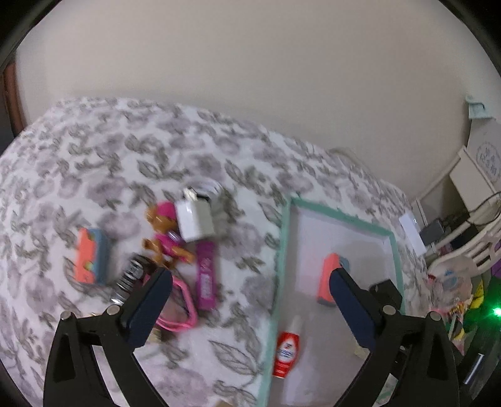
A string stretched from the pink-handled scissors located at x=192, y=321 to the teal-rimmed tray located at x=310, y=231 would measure 205 millimetres.
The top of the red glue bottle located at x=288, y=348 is 24 millimetres above the table.
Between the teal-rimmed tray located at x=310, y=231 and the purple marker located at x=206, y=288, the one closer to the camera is the purple marker.
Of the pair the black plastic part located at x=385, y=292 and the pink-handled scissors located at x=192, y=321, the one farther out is the black plastic part.
